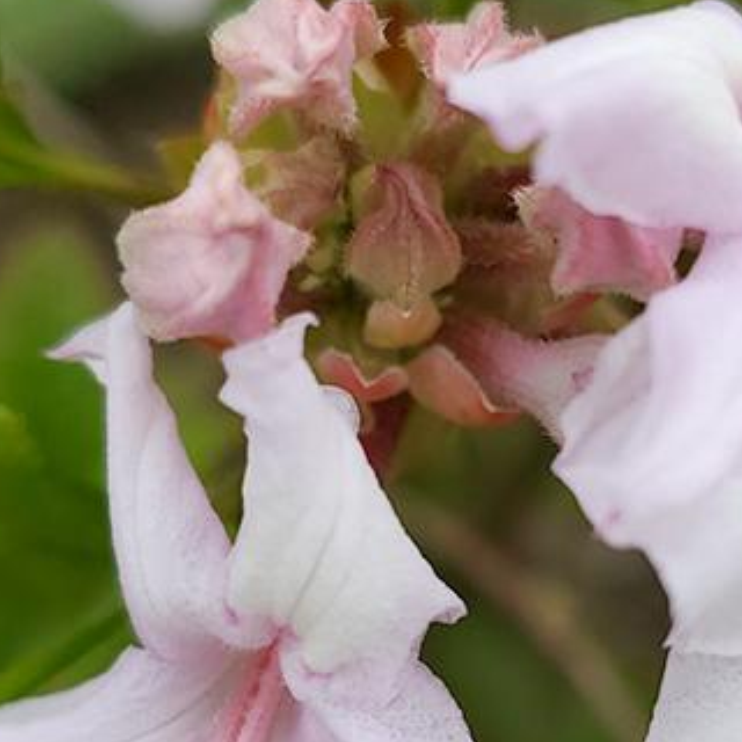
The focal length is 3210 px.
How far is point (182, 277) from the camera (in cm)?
14.7
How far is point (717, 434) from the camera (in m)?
0.136
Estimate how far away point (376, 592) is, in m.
0.146
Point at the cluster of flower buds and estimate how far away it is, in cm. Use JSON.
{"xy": [376, 216], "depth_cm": 15.5}
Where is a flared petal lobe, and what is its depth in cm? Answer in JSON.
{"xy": [52, 733], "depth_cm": 15.3}
